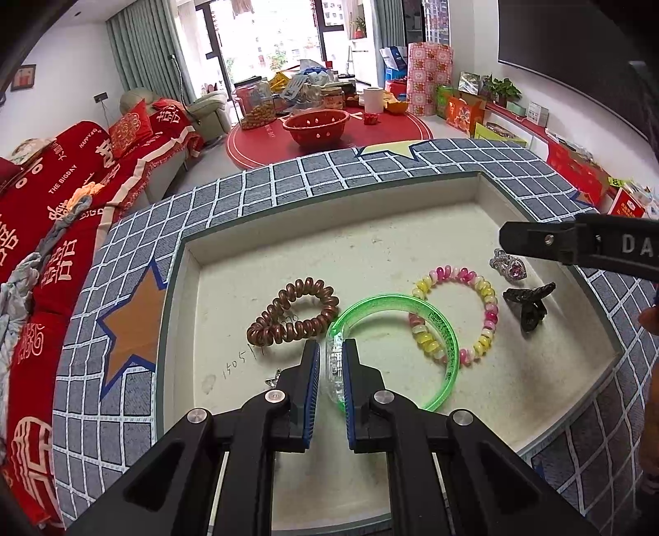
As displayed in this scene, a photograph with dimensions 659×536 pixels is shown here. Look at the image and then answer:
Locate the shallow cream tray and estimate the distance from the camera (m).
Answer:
[371, 248], 0.199 m

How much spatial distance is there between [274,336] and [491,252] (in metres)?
0.182

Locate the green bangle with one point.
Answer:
[443, 330]

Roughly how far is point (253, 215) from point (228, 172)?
165.2 cm

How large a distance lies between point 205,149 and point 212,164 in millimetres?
410

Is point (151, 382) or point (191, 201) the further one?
point (191, 201)

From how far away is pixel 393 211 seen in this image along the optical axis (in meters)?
0.217

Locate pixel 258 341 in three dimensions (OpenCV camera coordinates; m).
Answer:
(-0.043, 0.034, 0.141)

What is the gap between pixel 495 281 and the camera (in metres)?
0.166

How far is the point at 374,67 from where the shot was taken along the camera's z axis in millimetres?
2353

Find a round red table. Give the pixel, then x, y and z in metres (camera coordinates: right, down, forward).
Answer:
(264, 148), at (-0.204, -0.403, 0.671)

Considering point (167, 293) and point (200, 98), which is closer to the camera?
point (167, 293)

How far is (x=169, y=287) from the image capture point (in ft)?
0.516

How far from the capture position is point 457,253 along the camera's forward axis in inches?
7.35

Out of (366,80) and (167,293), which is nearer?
(167,293)

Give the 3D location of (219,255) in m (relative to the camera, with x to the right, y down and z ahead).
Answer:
(-0.099, -0.024, 0.208)

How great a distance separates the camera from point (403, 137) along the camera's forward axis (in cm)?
61.1

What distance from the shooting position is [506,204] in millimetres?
185

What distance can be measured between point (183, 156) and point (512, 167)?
204.5 cm

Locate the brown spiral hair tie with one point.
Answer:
(288,313)

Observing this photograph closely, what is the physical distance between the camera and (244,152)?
676 mm
